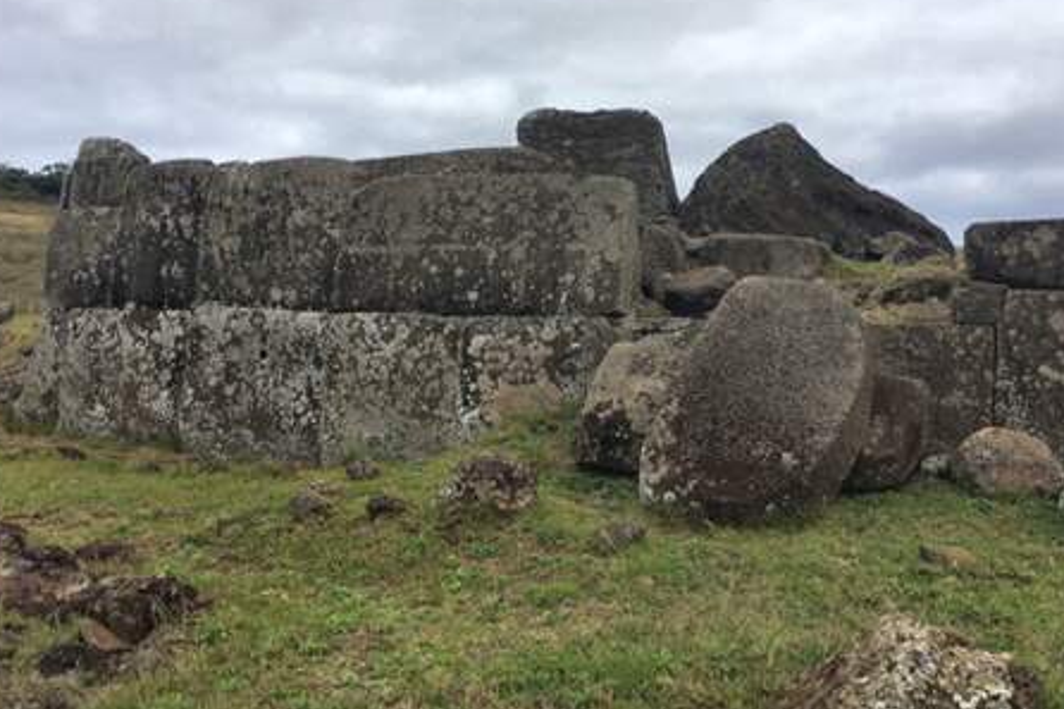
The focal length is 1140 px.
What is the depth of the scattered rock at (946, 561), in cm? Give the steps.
Endpoints: (917, 555), (983, 565)
Physical span ≈ 35.9 cm
Apparent span = √((983 − 917)² + (565 − 555)²) = 67 px
Distance = focal length × physical span / apparent span = 1140 × 35.9 / 67 = 610.8 cm
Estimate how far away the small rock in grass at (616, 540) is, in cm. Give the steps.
Endpoints: (592, 544), (646, 530)
Physical span ≈ 32.3 cm
Apparent span = √((646 − 592)² + (544 − 530)²) = 56 px
Distance = focal length × physical span / apparent span = 1140 × 32.3 / 56 = 657.5 cm
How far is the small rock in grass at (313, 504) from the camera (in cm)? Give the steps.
Endpoints: (288, 505), (333, 505)
Physical span ≈ 30.0 cm
Apparent span = 333 − 288 = 45 px
Distance = focal length × physical span / apparent span = 1140 × 30.0 / 45 = 760.0 cm
